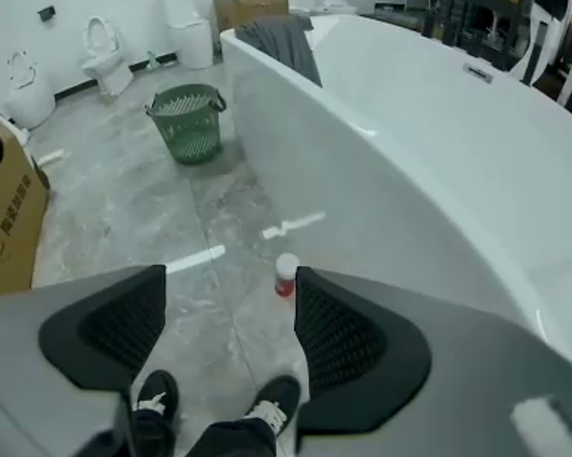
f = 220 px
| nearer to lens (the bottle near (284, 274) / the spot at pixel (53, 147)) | The bottle near (284, 274). |
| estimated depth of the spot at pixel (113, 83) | 1.38 meters. |
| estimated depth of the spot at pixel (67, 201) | 0.84 meters. |
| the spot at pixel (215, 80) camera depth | 1.56 meters. |
